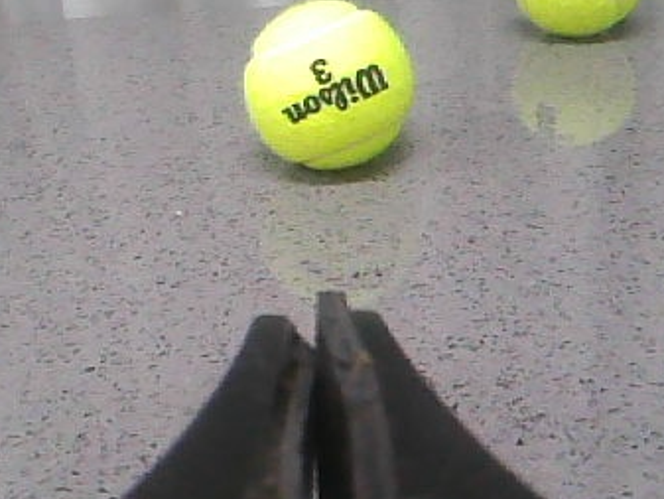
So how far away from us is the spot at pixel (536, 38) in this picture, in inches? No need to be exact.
It's 21 in away.
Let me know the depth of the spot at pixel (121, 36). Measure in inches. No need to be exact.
Looks like 25 in.
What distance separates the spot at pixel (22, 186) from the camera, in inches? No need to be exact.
It's roughly 16 in from the lens.
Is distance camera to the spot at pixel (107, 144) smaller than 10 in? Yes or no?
No.
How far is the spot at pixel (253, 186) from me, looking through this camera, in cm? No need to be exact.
Somewhere near 39 cm.
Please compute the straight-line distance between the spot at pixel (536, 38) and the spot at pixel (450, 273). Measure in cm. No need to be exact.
Looks like 27 cm.
